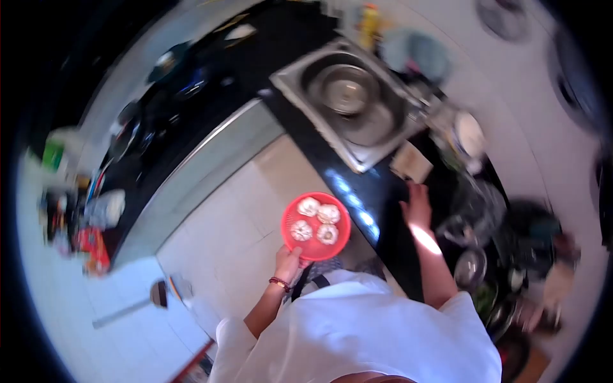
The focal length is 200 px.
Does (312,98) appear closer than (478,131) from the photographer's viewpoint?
No

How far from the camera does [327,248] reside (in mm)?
530

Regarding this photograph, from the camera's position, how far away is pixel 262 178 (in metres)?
1.438

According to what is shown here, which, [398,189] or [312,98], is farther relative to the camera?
[312,98]

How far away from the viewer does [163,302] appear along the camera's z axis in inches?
45.50

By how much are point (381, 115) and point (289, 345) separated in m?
0.854

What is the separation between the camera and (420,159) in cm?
60.5

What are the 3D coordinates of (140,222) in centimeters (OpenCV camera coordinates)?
(-102.8, 12.4, 79.3)

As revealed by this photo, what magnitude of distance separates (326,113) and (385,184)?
14.78 inches

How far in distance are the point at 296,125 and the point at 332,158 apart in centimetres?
17.7

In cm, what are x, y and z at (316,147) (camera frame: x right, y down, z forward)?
(0.1, -18.7, 66.1)

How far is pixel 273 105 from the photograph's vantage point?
2.213 ft

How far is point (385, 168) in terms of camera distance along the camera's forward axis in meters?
0.639

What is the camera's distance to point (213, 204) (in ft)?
4.792

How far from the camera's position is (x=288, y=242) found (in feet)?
1.657

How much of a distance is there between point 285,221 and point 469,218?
2.157ft

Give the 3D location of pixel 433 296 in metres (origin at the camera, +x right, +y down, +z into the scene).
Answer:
(0.269, 0.217, 0.352)

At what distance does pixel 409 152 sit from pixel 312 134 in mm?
345

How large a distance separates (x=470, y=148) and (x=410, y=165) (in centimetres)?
23.1

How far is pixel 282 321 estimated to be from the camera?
0.285m
